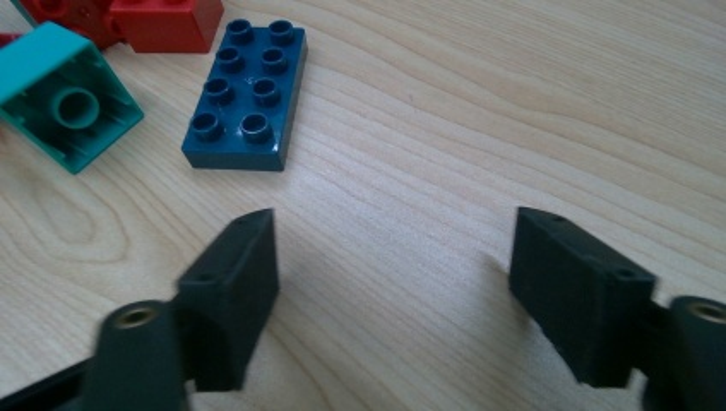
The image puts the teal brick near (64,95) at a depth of 4 inches.
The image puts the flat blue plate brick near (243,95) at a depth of 5 inches.
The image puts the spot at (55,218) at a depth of 5 inches.
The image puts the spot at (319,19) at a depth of 7 inches.
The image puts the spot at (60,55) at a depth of 4 inches.
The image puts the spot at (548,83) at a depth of 6 inches.
